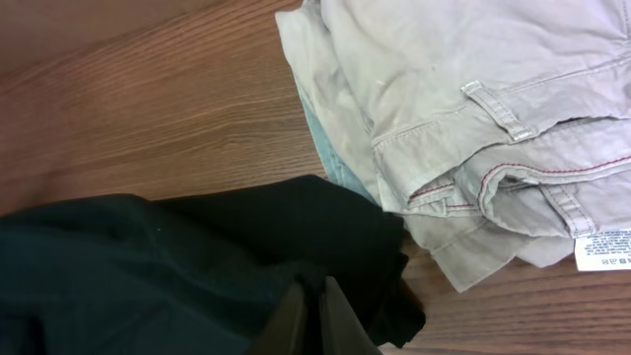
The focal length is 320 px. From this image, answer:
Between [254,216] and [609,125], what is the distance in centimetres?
26.4

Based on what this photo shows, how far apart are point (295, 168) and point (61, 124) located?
0.335 m

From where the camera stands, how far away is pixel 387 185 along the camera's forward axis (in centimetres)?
20.3

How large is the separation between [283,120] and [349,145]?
0.120 meters

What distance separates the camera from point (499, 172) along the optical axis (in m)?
0.166

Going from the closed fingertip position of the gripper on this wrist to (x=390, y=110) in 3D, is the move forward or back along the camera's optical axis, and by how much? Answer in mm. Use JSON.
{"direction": "forward", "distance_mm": 106}

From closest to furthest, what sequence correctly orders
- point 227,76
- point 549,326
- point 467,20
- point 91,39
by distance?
1. point 467,20
2. point 549,326
3. point 227,76
4. point 91,39

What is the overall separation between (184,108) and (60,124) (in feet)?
0.637

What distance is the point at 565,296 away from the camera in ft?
0.782

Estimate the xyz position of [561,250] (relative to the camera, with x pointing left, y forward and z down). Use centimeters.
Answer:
(-15.3, 19.4, 4.6)

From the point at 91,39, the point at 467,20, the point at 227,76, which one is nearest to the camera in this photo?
the point at 467,20

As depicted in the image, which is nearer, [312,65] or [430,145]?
[430,145]

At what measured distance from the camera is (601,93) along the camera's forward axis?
0.183 metres

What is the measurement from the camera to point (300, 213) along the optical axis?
0.953 feet

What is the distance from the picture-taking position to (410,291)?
27.0 cm

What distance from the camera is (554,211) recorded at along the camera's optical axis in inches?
7.10

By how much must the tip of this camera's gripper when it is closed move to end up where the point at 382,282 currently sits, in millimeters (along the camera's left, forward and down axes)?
(-55, 157, 49)

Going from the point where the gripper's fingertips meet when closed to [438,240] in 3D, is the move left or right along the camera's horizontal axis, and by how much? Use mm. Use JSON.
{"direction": "right", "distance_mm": 80}

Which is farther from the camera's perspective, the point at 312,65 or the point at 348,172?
the point at 348,172

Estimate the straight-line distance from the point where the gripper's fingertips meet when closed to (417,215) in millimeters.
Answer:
131

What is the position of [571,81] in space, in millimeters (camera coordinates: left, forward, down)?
(-154, 188, -56)

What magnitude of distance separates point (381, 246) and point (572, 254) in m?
0.143

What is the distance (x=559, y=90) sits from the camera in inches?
7.41

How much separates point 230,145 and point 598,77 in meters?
0.300

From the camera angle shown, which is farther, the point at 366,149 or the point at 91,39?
the point at 91,39

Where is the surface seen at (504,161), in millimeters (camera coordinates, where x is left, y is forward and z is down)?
(-103, 172, -8)

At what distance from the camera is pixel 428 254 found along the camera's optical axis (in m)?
0.270
